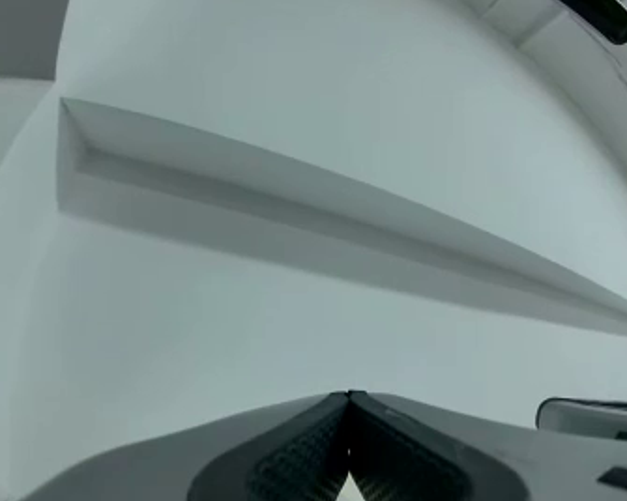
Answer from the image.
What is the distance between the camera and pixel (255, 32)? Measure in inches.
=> 21.2 in
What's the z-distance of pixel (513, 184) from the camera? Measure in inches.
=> 28.5 in
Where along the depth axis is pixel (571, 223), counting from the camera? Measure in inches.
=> 32.9 in
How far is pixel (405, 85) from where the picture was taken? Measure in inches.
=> 26.1 in
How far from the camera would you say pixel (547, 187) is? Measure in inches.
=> 32.3 in
